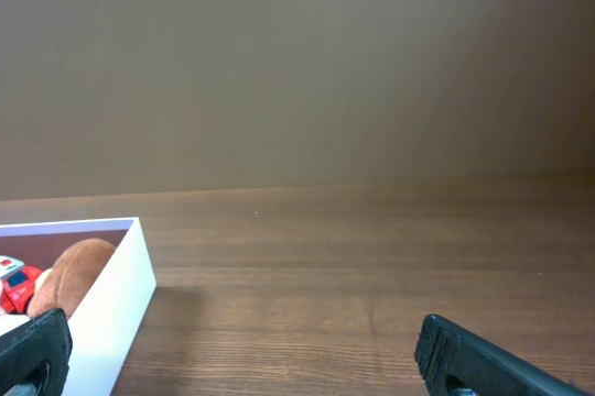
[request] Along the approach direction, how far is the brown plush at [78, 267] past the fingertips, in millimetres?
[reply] 186 mm
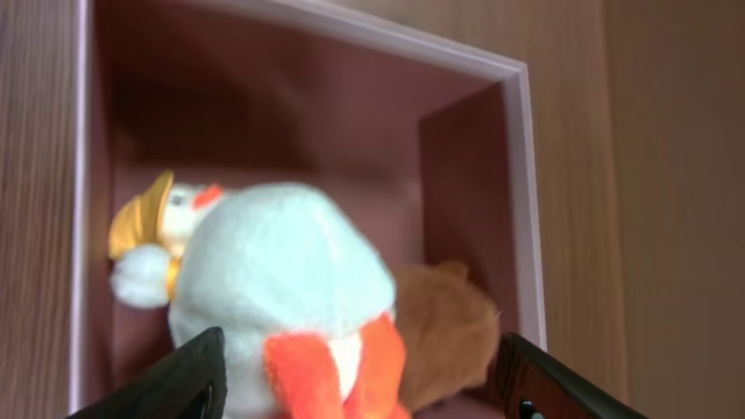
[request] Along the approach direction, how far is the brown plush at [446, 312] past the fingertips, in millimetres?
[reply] 63 mm
